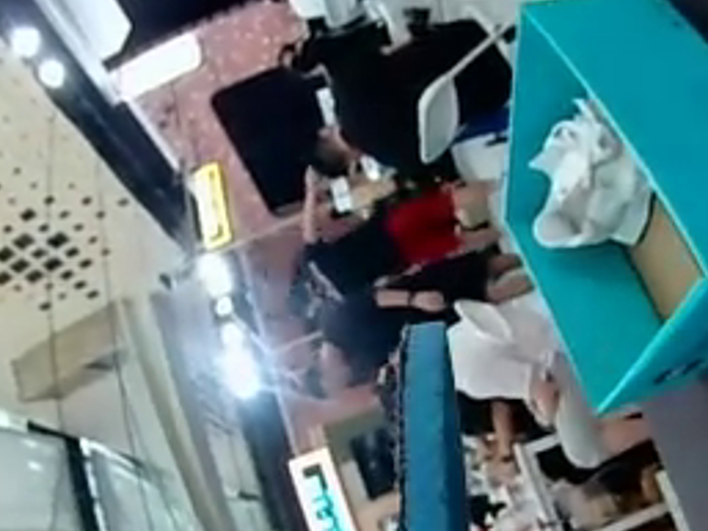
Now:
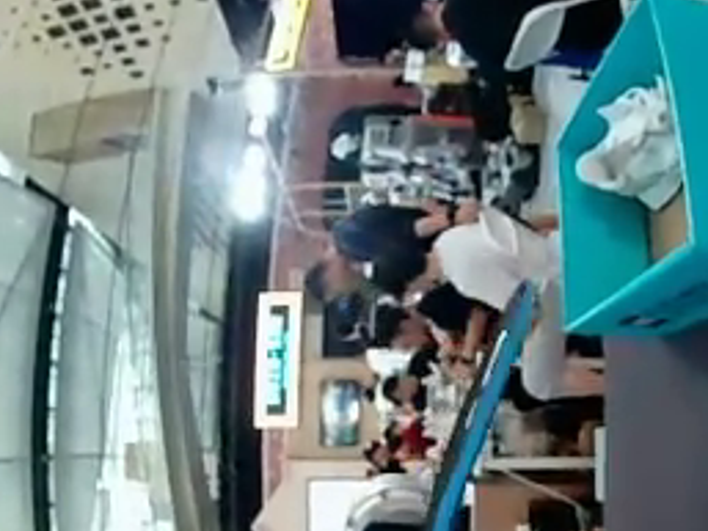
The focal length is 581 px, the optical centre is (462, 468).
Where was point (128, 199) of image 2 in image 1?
[130, 413]
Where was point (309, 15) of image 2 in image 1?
[226, 183]
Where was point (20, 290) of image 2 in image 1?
[60, 529]
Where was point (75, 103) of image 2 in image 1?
[45, 339]
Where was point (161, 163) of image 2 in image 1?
[148, 370]
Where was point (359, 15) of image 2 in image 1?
[270, 165]
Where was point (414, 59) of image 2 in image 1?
[339, 187]
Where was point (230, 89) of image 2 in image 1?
[183, 279]
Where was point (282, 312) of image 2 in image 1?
[315, 471]
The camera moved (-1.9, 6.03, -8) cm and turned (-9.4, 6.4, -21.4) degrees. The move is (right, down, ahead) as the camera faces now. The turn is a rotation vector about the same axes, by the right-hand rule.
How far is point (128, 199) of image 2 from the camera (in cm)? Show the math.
Match in image 1: (130, 413)
Lens distortion: too large to triangulate
Depth by eye: about 517.1 cm
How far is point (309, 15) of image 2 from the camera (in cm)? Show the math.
Match in image 1: (226, 183)
Lens distortion: too large to triangulate
Depth by eye: about 472.1 cm
